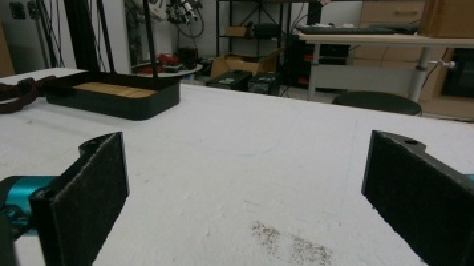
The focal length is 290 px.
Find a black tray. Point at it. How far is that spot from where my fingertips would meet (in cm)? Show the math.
Where the fingertips would meet: pixel (237, 152), depth ≈ 11.2 cm
Black tray: pixel (129, 108), depth ≈ 36.4 cm
Forward = object depth − fingertip depth = 36.4 − 11.2 = 25.2 cm
Right of the fingertips ≈ -11.7 cm
Down from the fingertips ≈ -4.0 cm
Distance = √(forward² + right² + down²) = √(25.2² + (-11.7)² + (-4.0)²) = 28.1 cm
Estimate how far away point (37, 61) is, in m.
2.10
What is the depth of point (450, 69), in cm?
207.2
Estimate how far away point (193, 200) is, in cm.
21.9
